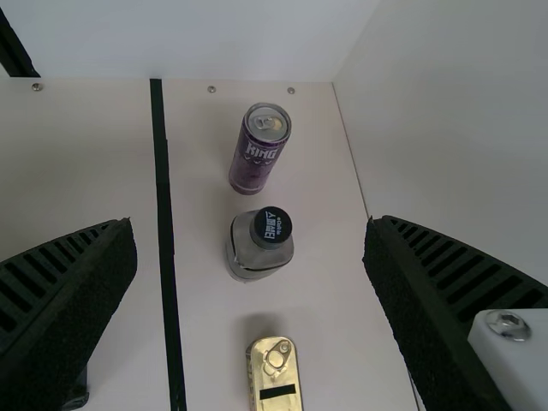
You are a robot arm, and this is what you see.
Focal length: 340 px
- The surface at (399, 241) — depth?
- roughly 95 mm
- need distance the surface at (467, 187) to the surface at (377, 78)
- roughly 226 mm
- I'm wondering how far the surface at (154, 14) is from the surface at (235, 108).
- roughly 176 mm
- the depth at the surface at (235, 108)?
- roughly 560 mm
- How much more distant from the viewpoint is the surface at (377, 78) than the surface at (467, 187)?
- roughly 136 mm
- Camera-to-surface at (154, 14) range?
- roughly 441 mm
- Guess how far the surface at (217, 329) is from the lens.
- roughly 433 mm
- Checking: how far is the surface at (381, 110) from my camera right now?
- roughly 497 mm
